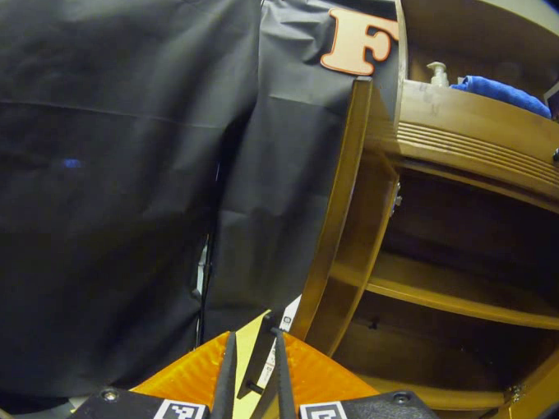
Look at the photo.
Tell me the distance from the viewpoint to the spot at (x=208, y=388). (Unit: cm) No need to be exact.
It's roughly 7 centimeters from the lens.
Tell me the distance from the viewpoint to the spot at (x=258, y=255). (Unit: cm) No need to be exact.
It's roughly 74 centimeters from the lens.
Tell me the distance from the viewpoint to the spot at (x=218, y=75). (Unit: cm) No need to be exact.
It's roughly 54 centimeters from the lens.
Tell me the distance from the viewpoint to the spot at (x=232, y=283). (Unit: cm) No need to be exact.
It's roughly 74 centimeters from the lens.
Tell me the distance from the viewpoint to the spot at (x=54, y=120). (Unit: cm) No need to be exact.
It's roughly 27 centimeters from the lens.
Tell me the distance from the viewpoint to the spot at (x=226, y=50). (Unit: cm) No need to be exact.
It's roughly 56 centimeters from the lens.
